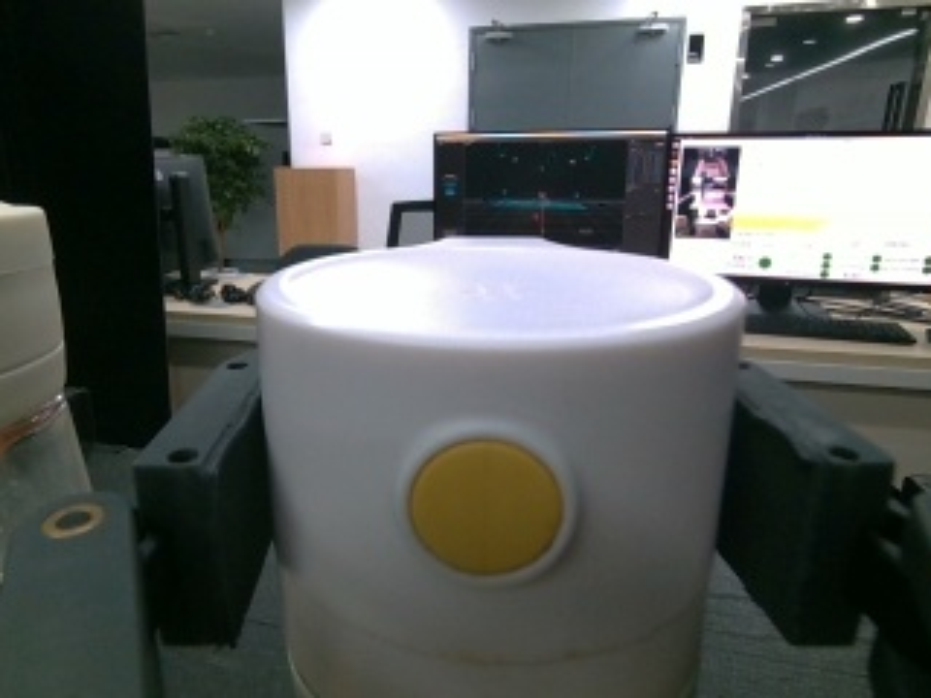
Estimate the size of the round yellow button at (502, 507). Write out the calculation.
Physical size ~ 1.4 cm
Endpoints: (411, 507), (562, 507)
Size in pixels = 562 - 411 = 151 px
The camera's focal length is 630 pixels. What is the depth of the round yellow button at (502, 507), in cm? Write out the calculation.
Distance = focal length * physical size / size in pixels = 630 * 1.4 / 151 = 5.8 cm
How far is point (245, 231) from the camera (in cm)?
464.5
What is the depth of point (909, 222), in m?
1.35
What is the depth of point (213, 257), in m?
2.07
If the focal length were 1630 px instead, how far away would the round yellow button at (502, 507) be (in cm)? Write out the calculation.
Distance = focal length * physical size / size in pixels = 1630 * 1.4 / 151 = 15.1 cm
